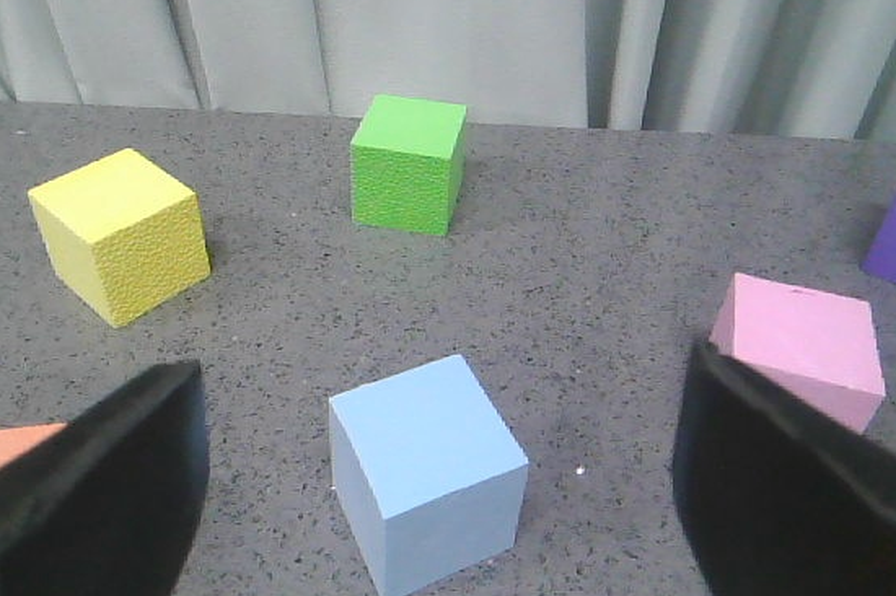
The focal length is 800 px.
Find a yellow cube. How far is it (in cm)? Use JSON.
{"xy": [119, 233], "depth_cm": 39.7}
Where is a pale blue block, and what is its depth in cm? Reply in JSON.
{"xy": [427, 473], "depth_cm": 29.5}
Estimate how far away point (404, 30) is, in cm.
57.1
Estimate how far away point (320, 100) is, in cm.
59.7
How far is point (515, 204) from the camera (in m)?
0.528
